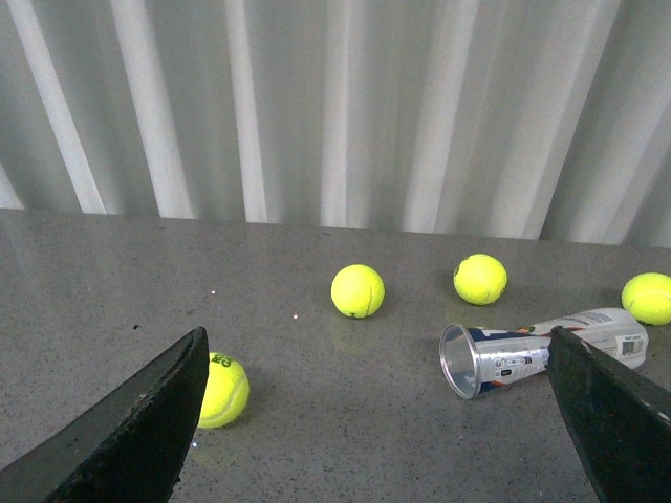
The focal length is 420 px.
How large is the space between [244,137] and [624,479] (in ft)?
2.171

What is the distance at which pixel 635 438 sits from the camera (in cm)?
7.4

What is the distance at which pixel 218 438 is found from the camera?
0.381 m

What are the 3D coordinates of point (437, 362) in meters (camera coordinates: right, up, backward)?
(0.118, -0.121, -0.482)

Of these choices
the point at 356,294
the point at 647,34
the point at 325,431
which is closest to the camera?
the point at 325,431

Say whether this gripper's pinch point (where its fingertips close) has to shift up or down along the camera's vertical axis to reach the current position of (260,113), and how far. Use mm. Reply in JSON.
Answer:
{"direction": "up", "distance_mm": 241}

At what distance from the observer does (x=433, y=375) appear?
46.4 centimetres

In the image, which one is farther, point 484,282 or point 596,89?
point 596,89

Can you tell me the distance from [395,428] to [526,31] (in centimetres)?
56.5

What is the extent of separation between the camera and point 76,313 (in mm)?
518

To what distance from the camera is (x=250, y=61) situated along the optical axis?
59.2 cm

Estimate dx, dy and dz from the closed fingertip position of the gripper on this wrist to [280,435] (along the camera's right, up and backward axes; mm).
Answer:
(-60, -144, -287)

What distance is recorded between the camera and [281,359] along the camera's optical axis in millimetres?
471

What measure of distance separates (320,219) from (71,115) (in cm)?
42.7

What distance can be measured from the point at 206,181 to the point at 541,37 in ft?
1.876

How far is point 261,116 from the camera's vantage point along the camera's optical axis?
25.27 inches

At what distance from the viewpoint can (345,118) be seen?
64.6 cm

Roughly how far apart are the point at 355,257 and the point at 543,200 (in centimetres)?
34.2

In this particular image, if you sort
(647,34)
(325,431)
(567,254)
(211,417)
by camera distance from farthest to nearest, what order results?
(567,254)
(647,34)
(325,431)
(211,417)

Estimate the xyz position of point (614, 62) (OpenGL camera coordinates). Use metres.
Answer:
(0.418, 0.292, -0.619)

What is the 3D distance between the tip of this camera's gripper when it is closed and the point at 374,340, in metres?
0.414

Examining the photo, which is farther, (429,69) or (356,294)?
(429,69)

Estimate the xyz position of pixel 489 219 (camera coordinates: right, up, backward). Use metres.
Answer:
(0.280, 0.069, -0.759)

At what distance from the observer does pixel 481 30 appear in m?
0.580

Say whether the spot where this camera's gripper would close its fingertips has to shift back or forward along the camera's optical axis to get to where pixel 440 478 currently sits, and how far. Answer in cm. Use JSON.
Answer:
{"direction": "forward", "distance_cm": 26.1}

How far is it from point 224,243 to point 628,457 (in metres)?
0.655

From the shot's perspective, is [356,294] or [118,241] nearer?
[356,294]
